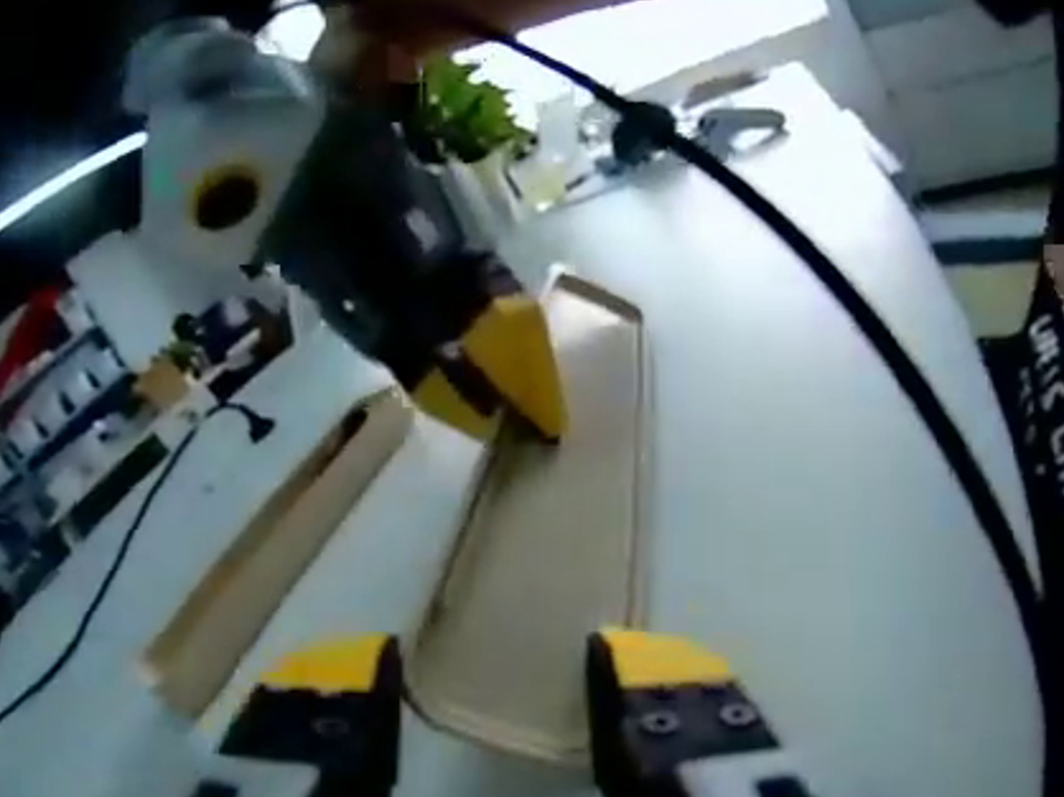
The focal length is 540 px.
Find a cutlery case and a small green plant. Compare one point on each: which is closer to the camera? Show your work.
Cutlery case: at (553, 561), depth ~ 14.5 cm
Small green plant: at (469, 113), depth ~ 90.5 cm
Compare the depths: 14.5 < 90.5
Answer: cutlery case
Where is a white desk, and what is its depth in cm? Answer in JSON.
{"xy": [790, 536], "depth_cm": 12.7}
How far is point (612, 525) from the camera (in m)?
0.157
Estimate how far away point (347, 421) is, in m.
0.345
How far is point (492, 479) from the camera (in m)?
0.167
